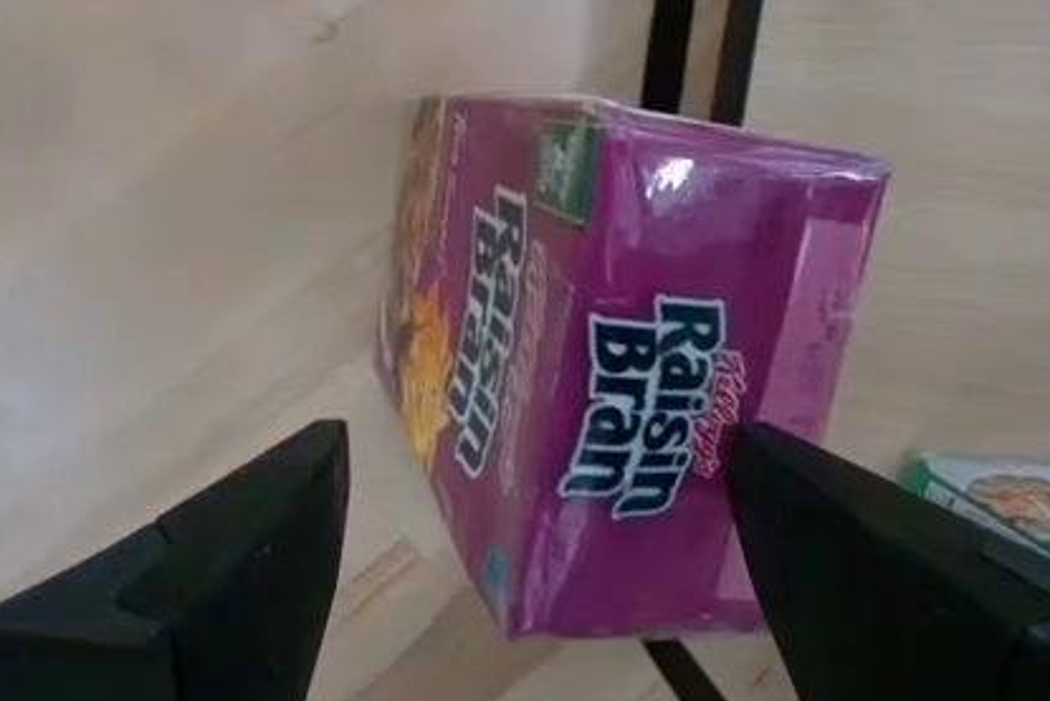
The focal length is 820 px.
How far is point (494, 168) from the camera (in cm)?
13.2
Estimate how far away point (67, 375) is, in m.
0.206
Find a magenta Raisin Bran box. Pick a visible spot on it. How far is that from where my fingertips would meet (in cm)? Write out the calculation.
Where the fingertips would meet: at (551, 461), depth ≈ 11.0 cm
Magenta Raisin Bran box: at (631, 246), depth ≈ 9.9 cm
Ahead = object depth - fingertip depth = 9.9 - 11.0 = -1.1 cm
Right of the fingertips ≈ 0.9 cm
Down from the fingertips ≈ -2.8 cm
Distance = √(ahead² + right² + down²) = √((-1.1)² + 0.9² + (-2.8)²) = 3.1 cm
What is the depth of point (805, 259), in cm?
10.5
